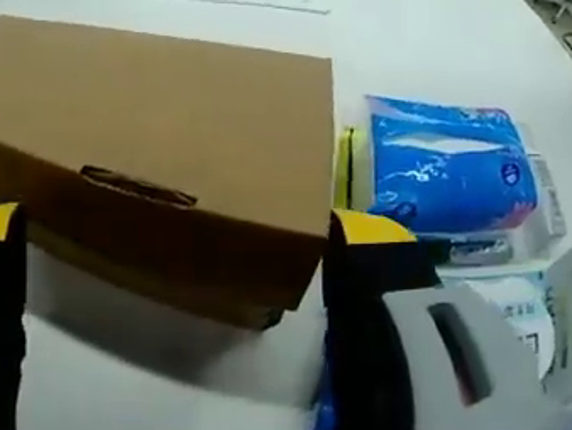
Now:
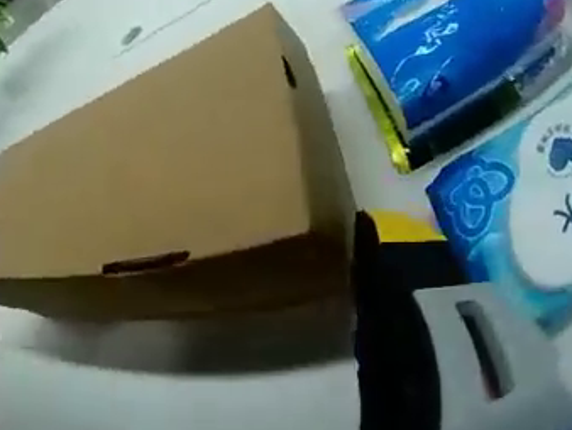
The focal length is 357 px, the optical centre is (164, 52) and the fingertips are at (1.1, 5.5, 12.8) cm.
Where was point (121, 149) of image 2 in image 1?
[139, 92]
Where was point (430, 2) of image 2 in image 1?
[438, 144]
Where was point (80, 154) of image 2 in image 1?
[91, 69]
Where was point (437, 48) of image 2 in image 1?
[423, 181]
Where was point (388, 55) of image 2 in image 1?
[386, 160]
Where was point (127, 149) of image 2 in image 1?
[146, 96]
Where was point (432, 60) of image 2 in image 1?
[414, 187]
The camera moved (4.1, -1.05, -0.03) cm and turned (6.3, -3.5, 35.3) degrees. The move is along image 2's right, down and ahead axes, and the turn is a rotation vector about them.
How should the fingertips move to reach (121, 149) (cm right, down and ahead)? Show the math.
Match in image 1: (139, 92)
Lens distortion: small
With the camera's turn undone = (139, 92) rotated by (-6.3, 3.5, -35.3) degrees = (199, 131)
Parallax in x = 199 - 121 = 78 px
Pixels from centre = 199 - 164 = 35 px
Depth = (focal length · move right - pixels from centre · move ahead) / parallax = (357 · 4.1 - 35 · (-0.03)) / 78 = (1463.7 - (-1.05)) / 78 = 1464.75 / 78 = 18.8 cm
Right of the camera ≈ -2.4 cm
Down from the camera ≈ 5.3 cm
Offset = (right, down, depth) - fingertips = (-2.4, 5.3, 18.8) - (1.1, 5.5, 12.8) = (-3.5, -0.2, 6.0) cm
Between the fingers? no
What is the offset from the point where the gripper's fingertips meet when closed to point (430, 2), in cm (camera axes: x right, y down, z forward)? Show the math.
Match in image 1: (438, 144)
Lens distortion: too large to triangulate
Estimated depth ≈ 15.9 cm
Right of the camera ≈ 15.0 cm
Down from the camera ≈ -2.8 cm
Offset = (right, down, depth) - fingertips = (15.0, -2.8, 15.9) - (1.1, 5.5, 12.8) = (13.9, -8.3, 3.1) cm
Between the fingers? no
